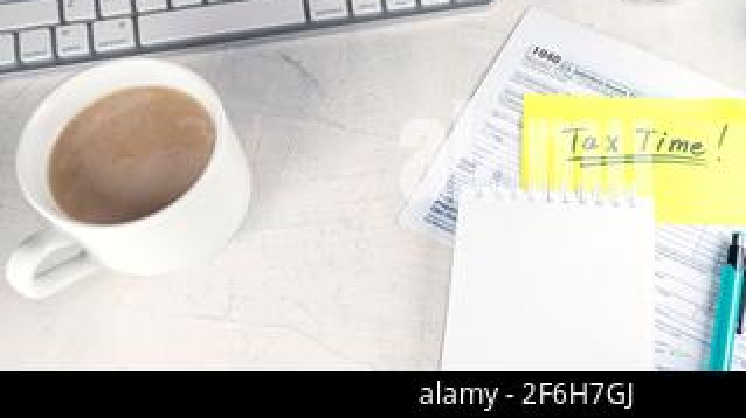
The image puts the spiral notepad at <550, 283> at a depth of 60.1cm.
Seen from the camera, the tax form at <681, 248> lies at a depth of 62.3cm.
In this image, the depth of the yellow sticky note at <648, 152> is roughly 64.4cm.
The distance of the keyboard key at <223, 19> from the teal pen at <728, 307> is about 31.5cm.
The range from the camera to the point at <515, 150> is 64.5cm.
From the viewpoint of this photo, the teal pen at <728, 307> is 60.0cm away.
